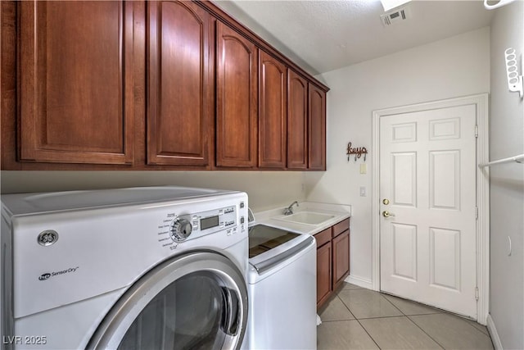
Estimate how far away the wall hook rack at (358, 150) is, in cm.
252.9
